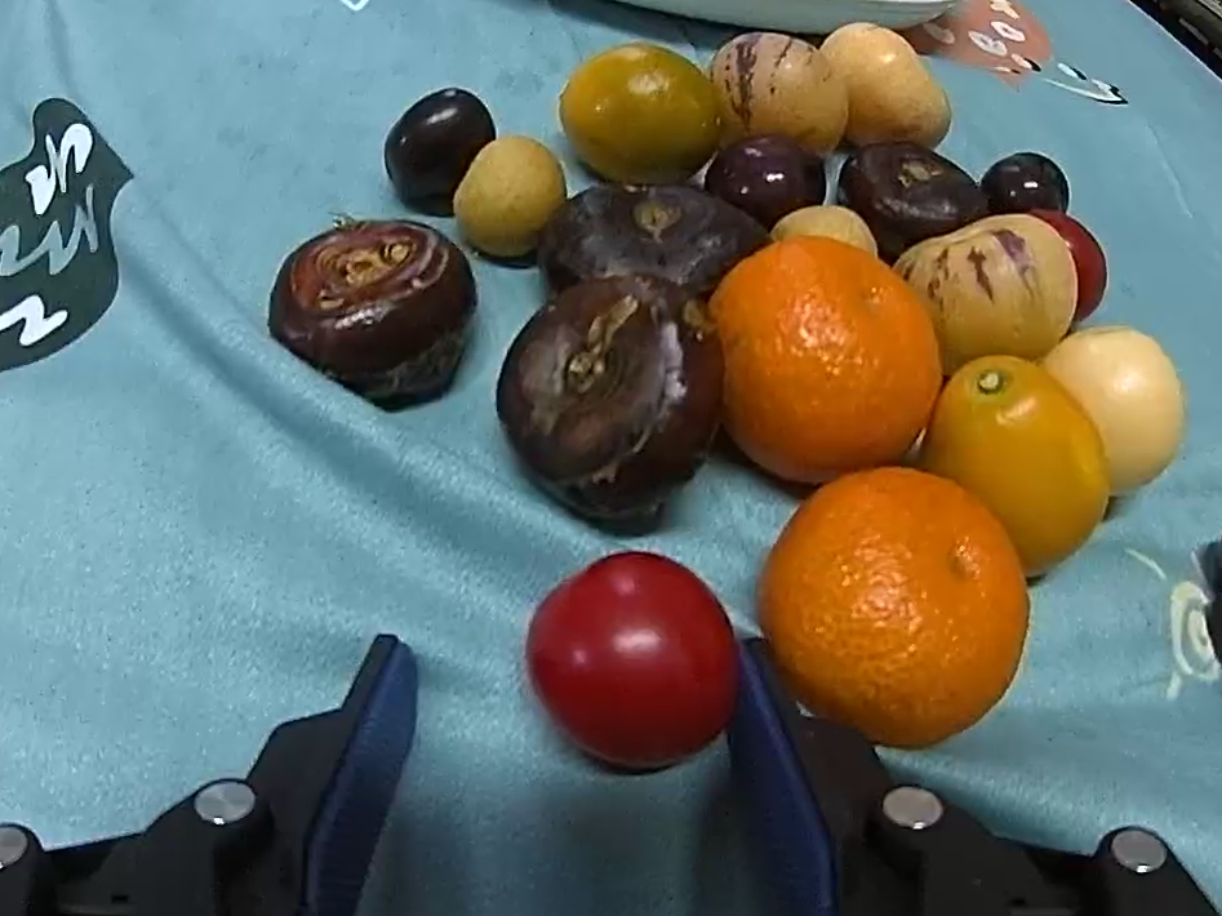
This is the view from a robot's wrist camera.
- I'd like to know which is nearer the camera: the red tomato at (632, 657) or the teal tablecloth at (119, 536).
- the red tomato
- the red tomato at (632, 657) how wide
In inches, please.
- 1.1 in
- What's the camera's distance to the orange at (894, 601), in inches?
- 4.0 in
